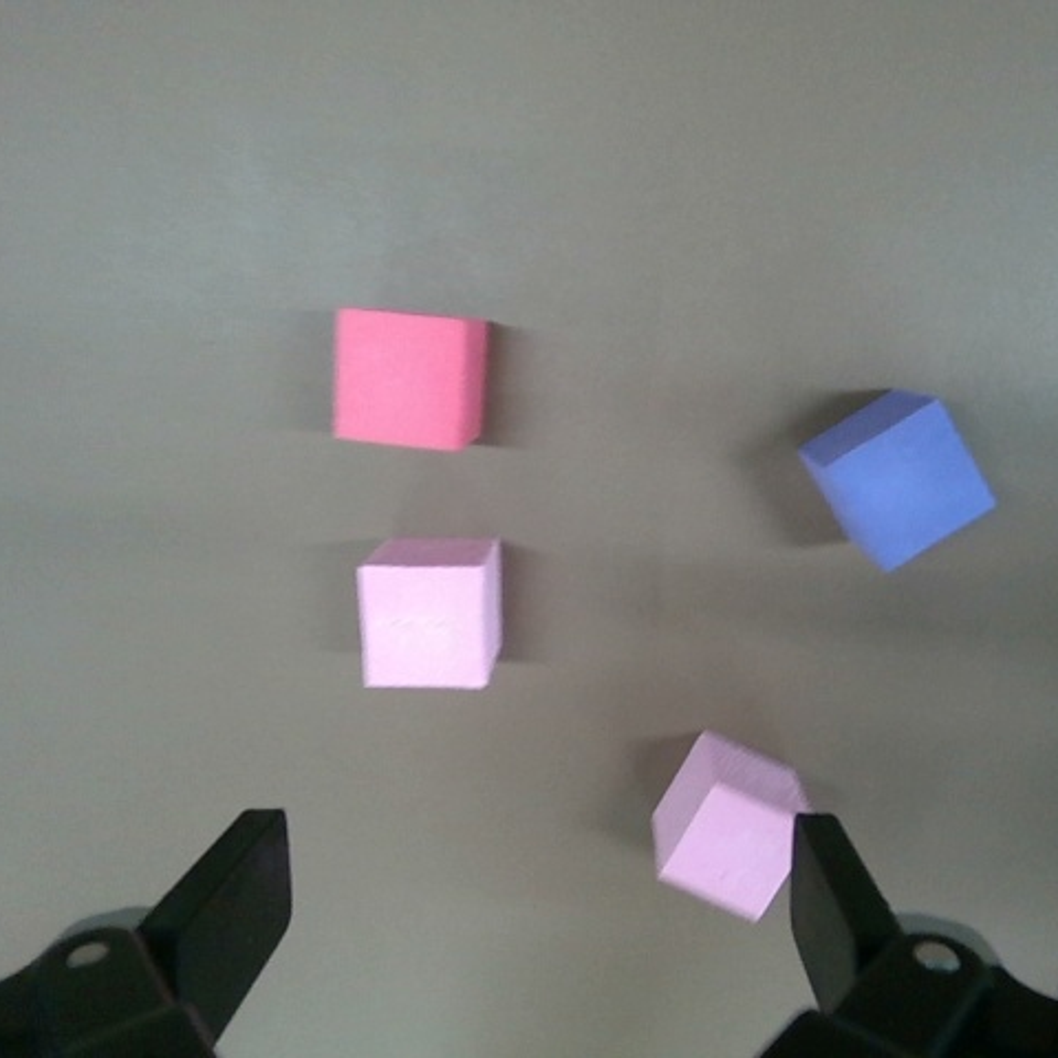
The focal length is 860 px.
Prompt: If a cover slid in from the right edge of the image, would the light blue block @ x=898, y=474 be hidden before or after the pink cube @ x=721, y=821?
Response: before

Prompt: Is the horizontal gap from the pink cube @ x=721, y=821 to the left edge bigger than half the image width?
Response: yes

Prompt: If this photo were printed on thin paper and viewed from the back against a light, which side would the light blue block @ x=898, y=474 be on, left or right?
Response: left

